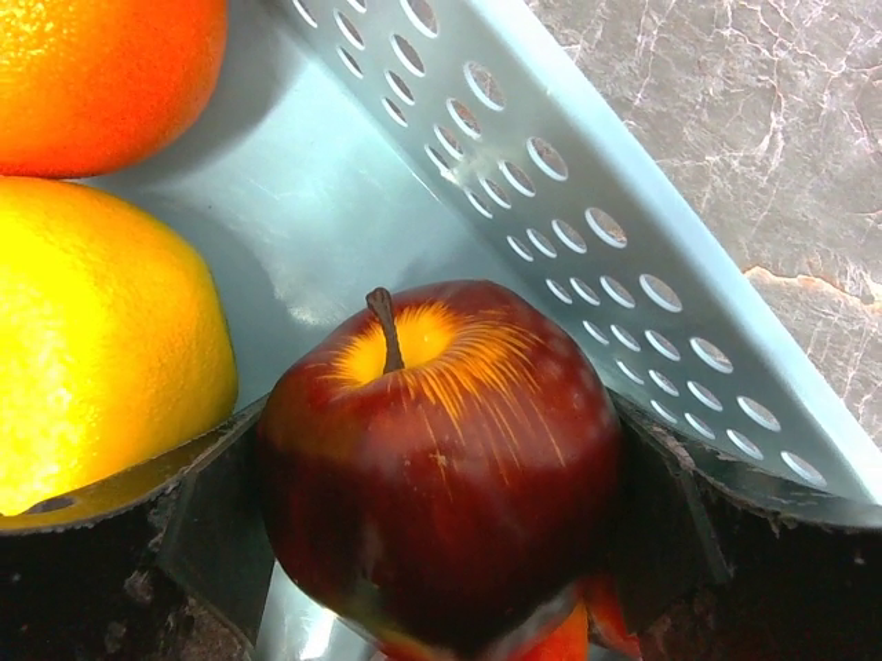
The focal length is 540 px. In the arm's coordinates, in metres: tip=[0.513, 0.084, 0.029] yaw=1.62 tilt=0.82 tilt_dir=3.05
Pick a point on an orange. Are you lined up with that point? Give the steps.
Orange: pixel (97, 68)
Where the gripper would land if it went straight down: (440, 398)
Gap right in the image ≈ -0.066 m
Gap up in the image ≈ 0.069 m
Image right, in the arm's axes = (cos(yaw), sin(yaw)) = (cos(1.62), sin(1.62)) = (-0.049, 0.999)
Image up, in the arm's axes = (-sin(yaw), cos(yaw)) = (-0.999, -0.049)
Move = gap right * image right + gap up * image up = -0.066 * (-0.049, 0.999) + 0.069 * (-0.999, -0.049) = (-0.066, -0.069) m
Goal = tip + move = (0.513, 0.084) + (-0.066, -0.069) = (0.447, 0.015) m
Distance to move = sqrt((-0.066)^2 + (-0.069)^2) = 0.095 m
Lined up (within 0.02 m)? 0.095 >= 0.02, so no
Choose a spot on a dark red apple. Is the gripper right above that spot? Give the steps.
Dark red apple: pixel (441, 482)
Where the gripper would land if it went straight down: (440, 398)
Gap right in the image ≈ -0.009 m
Gap up in the image ≈ 0.001 m
Image right, in the arm's axes = (cos(yaw), sin(yaw)) = (cos(1.62), sin(1.62)) = (-0.049, 0.999)
Image up, in the arm's axes = (-sin(yaw), cos(yaw)) = (-0.999, -0.049)
Move = gap right * image right + gap up * image up = -0.009 * (-0.049, 0.999) + 0.001 * (-0.999, -0.049) = (-0.001, -0.009) m
Goal = tip + move = (0.513, 0.084) + (-0.001, -0.009) = (0.512, 0.075) m
Distance to move = sqrt((-0.001)^2 + (-0.009)^2) = 0.009 m
Lined up (within 0.02 m)? 0.009 < 0.02, so yes
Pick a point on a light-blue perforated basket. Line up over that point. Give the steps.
Light-blue perforated basket: pixel (620, 276)
Where the gripper would land if it went straight down: (440, 398)
Gap right in the image ≈ 0.030 m
Gap up in the image ≈ 0.033 m
Image right, in the arm's axes = (cos(yaw), sin(yaw)) = (cos(1.62), sin(1.62)) = (-0.049, 0.999)
Image up, in the arm's axes = (-sin(yaw), cos(yaw)) = (-0.999, -0.049)
Move = gap right * image right + gap up * image up = 0.030 * (-0.049, 0.999) + 0.033 * (-0.999, -0.049) = (-0.034, 0.028) m
Goal = tip + move = (0.513, 0.084) + (-0.034, 0.028) = (0.479, 0.112) m
Distance to move = sqrt((-0.034)^2 + 0.028^2) = 0.044 m
Lined up to begin with (within 0.02 m)? 0.044 >= 0.02, so no
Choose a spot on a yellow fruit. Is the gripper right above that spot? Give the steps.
Yellow fruit: pixel (97, 343)
Where the gripper would land if it went straight down: (440, 398)
Gap right in the image ≈ -0.066 m
Gap up in the image ≈ 0.021 m
Image right, in the arm's axes = (cos(yaw), sin(yaw)) = (cos(1.62), sin(1.62)) = (-0.049, 0.999)
Image up, in the arm's axes = (-sin(yaw), cos(yaw)) = (-0.999, -0.049)
Move = gap right * image right + gap up * image up = -0.066 * (-0.049, 0.999) + 0.021 * (-0.999, -0.049) = (-0.018, -0.067) m
Goal = tip + move = (0.513, 0.084) + (-0.018, -0.067) = (0.495, 0.017) m
Distance to move = sqrt((-0.018)^2 + (-0.067)^2) = 0.069 m
Lined up (within 0.02 m)? 0.069 >= 0.02, so no
